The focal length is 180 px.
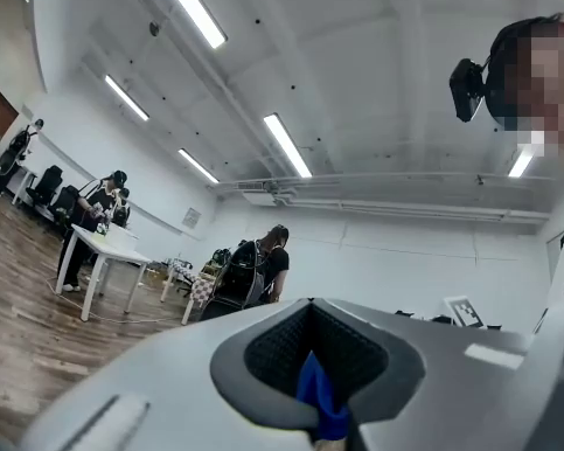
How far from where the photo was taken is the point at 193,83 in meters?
2.556

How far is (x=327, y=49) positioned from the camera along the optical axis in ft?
5.373

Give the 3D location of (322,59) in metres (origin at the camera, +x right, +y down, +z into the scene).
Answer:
(0.482, -2.279, 1.775)

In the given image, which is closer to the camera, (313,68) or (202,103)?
(313,68)

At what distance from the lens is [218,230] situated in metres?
5.684

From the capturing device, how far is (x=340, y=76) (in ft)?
6.325

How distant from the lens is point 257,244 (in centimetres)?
132.8

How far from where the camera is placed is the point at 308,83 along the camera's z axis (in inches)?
85.72

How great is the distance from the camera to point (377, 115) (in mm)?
2252

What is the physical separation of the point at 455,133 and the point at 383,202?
1.802 metres

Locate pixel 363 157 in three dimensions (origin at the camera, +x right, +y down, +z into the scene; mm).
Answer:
(1620, -1377, 3126)

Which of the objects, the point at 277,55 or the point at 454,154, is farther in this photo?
the point at 454,154

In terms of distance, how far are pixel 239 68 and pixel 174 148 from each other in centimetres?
331.9

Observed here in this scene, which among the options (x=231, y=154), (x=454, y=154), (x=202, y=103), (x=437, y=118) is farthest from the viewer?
(x=231, y=154)

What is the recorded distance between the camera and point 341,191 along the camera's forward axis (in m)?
3.764

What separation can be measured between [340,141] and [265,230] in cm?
283.8

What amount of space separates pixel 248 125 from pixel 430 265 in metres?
4.240

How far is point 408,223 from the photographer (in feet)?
9.451

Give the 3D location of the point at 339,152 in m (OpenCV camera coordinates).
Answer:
(1.135, -1.485, 3.250)

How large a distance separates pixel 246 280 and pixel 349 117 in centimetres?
287.7

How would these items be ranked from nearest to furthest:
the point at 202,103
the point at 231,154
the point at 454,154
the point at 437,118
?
the point at 437,118, the point at 454,154, the point at 202,103, the point at 231,154

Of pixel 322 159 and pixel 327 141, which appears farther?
pixel 322 159

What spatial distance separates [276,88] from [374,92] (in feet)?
5.104
